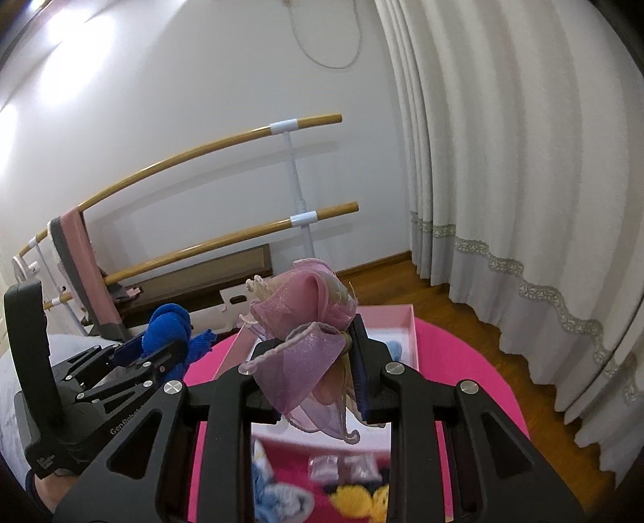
Query: Report the depth value at point (x=121, y=145). Report lengths in cm.
Result: 93.9 centimetres.
Query: Point (x=150, y=248) and point (x=407, y=310): which one is nearer to the camera?
Result: Point (x=407, y=310).
Query: Which one is more distant from the lens: point (x=209, y=194) or point (x=348, y=310)?
Result: Point (x=209, y=194).
Query: point (x=218, y=205) or point (x=482, y=120) nearer to camera
Result: Point (x=482, y=120).
